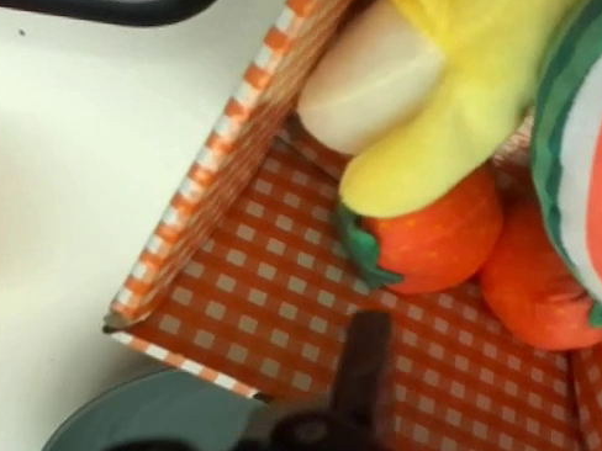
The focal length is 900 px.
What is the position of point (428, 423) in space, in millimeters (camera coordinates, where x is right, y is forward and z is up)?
(41, 287, -64)

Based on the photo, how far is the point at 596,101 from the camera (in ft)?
0.675

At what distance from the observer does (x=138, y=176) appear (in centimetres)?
35.8

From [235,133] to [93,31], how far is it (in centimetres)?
12.4

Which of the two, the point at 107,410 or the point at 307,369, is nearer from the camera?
the point at 307,369

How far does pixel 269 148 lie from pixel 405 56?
7.2 cm

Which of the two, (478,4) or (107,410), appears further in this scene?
(107,410)

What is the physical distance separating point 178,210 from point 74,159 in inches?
5.28

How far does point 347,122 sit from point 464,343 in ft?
0.317

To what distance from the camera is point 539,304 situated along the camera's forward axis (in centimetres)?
29.2

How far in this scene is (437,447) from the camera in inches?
11.14

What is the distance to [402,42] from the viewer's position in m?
0.242

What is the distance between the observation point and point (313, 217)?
0.315 metres

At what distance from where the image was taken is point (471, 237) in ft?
0.928

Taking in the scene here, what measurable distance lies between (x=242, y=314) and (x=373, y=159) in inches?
2.56

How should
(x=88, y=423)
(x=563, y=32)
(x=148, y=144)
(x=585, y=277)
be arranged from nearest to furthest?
(x=563, y=32), (x=585, y=277), (x=148, y=144), (x=88, y=423)

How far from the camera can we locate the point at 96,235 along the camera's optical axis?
379mm

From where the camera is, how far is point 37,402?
44.5cm

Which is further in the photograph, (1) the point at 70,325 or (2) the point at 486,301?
(1) the point at 70,325

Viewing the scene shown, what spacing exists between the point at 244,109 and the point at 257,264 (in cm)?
8.8

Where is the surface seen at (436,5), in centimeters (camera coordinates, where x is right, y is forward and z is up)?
(3.5, 23.6, 5.8)

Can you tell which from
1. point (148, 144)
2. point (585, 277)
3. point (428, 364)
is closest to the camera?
point (585, 277)

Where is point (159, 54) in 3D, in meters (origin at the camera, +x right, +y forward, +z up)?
(-0.047, 0.325, 0.059)
